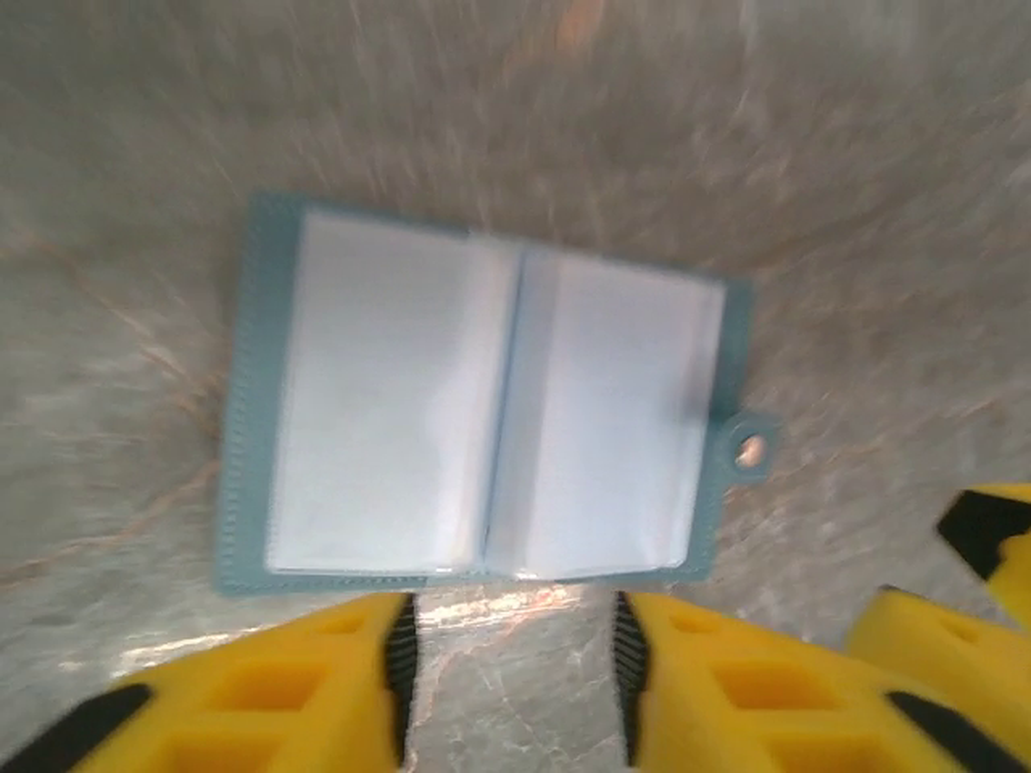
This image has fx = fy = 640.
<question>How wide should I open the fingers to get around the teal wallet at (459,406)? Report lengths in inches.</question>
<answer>4.0 in</answer>
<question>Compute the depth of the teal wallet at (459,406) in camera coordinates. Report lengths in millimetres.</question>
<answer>179 mm</answer>
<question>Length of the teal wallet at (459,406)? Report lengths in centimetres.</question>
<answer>16.4 cm</answer>
